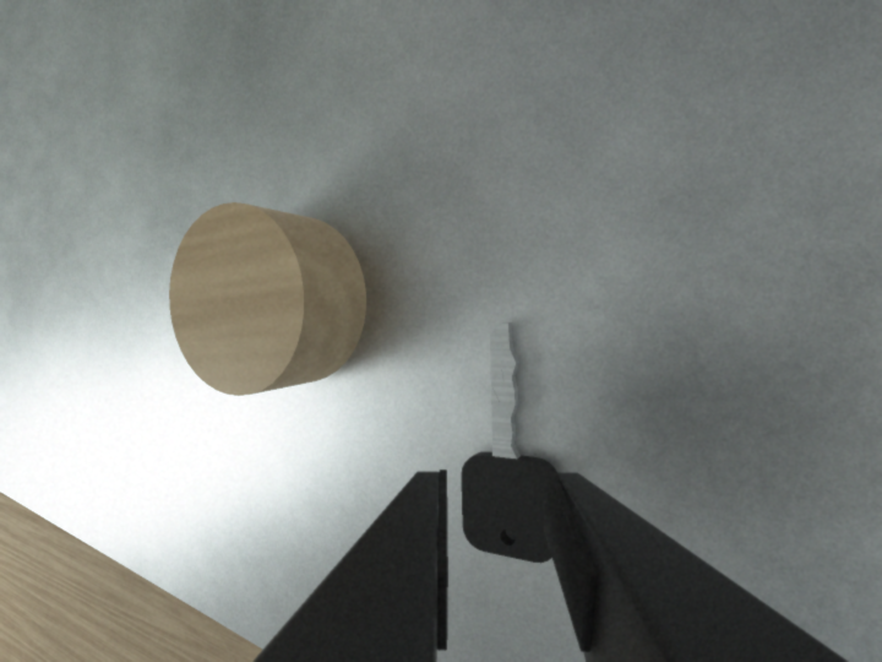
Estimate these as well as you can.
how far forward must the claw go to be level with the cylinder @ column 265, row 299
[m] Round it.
0.04 m
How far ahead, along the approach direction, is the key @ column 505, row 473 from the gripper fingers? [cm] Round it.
3 cm
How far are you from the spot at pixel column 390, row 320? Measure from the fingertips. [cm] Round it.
6 cm
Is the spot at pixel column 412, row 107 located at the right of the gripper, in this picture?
no
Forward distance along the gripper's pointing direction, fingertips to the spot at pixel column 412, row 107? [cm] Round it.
6 cm
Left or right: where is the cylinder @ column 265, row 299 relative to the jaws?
left
